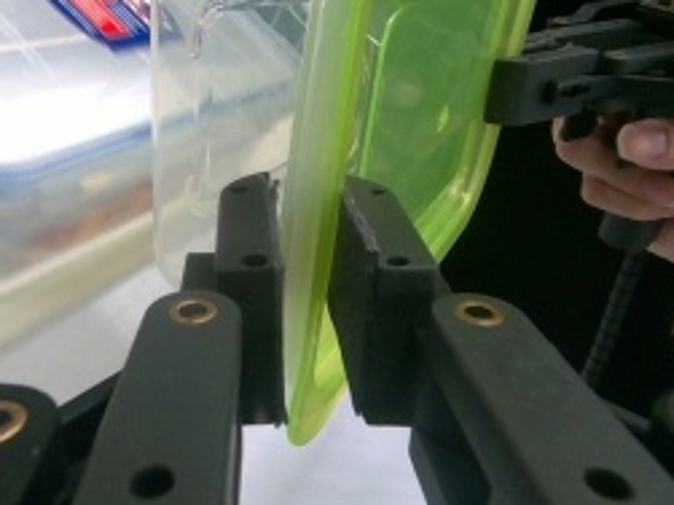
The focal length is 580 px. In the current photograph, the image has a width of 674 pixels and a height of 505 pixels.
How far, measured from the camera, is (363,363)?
0.089m

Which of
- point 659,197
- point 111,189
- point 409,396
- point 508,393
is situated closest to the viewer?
point 508,393

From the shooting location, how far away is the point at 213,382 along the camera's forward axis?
62 mm

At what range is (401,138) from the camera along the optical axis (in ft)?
0.650

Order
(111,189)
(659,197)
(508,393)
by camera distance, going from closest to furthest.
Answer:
(508,393), (111,189), (659,197)

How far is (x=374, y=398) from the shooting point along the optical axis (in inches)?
3.61

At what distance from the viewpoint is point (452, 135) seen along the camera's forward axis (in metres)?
0.216

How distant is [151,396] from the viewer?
0.197ft

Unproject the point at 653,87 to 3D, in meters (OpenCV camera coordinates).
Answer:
(0.110, -0.058, 0.217)

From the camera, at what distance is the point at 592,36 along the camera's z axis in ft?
0.810

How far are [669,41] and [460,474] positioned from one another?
0.730ft

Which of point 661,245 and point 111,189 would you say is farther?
point 661,245

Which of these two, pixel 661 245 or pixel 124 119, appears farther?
pixel 661 245

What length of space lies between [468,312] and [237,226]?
0.126 ft

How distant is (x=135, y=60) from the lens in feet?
0.658

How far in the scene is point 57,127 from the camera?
16.1 cm

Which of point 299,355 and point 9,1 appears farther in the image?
point 9,1

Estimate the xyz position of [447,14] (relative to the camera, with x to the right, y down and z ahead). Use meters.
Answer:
(0.034, -0.075, 0.187)

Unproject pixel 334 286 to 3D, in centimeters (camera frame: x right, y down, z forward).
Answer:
(-0.1, 0.6, 10.4)

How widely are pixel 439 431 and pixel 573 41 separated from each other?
0.211 meters

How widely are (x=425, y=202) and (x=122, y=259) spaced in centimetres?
12.4

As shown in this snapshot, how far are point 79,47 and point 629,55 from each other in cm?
19.4
